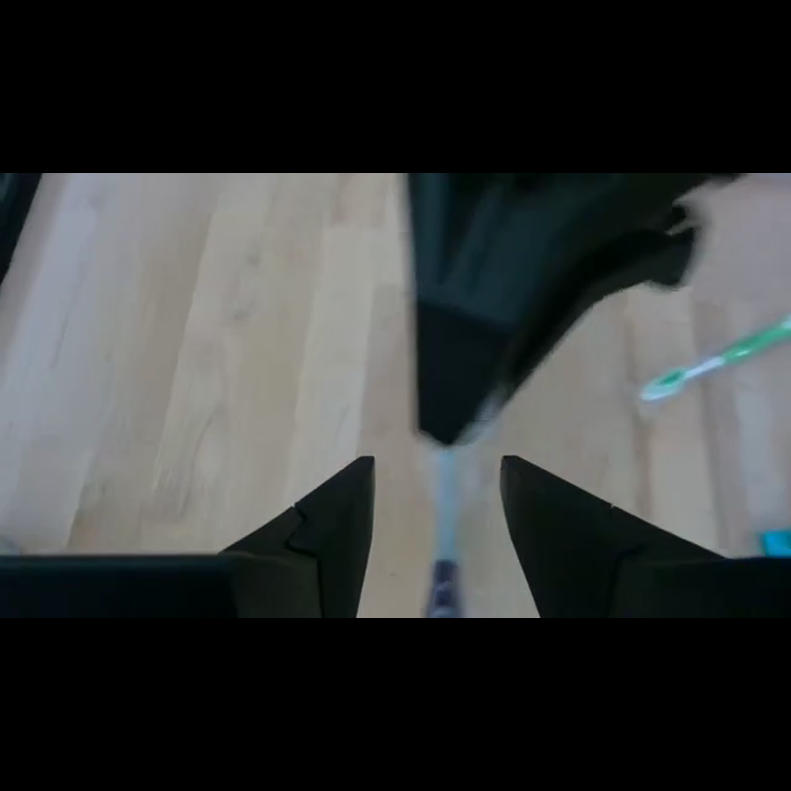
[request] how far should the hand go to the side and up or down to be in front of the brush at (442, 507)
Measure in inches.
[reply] 0.7in to the right, 4.0in down
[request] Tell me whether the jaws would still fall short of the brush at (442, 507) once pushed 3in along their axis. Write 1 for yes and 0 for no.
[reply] 1
